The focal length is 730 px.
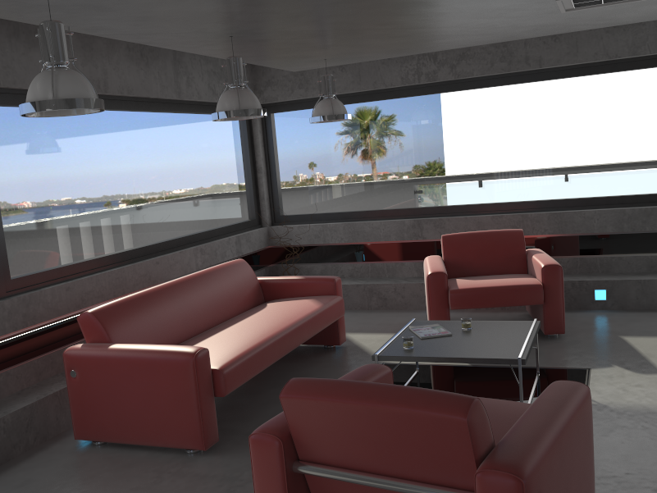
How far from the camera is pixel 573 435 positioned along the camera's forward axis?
2.93 metres

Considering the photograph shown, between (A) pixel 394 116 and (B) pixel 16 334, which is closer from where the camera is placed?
(B) pixel 16 334

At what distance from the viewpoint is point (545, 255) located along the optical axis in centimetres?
679

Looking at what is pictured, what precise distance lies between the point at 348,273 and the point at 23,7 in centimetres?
556

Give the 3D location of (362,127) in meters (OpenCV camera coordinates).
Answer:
(0.40, -1.39, 8.57)

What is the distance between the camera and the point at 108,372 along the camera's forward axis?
15.1 feet

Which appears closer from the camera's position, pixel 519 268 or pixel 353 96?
pixel 519 268

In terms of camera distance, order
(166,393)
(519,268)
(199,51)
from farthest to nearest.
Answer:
1. (519,268)
2. (199,51)
3. (166,393)

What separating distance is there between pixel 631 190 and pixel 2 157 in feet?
19.7

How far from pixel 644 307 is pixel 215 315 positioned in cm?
422

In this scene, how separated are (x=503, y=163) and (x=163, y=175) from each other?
12.0ft

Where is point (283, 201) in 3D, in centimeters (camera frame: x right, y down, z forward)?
(-56, -56, 908)

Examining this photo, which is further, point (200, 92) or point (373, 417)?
point (200, 92)

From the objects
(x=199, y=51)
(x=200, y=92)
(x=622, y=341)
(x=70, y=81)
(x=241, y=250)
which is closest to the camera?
(x=70, y=81)

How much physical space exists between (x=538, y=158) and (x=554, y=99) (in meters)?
0.63

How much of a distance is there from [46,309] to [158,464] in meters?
1.74

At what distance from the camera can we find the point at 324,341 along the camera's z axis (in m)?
6.71

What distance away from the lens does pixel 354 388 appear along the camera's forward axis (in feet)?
9.09

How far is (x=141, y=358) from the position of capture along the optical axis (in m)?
4.49

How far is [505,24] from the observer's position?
18.6ft

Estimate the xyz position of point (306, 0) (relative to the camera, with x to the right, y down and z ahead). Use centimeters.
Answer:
(-13, -139, 413)

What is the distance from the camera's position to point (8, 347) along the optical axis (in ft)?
16.6

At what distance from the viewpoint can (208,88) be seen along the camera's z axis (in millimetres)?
7794
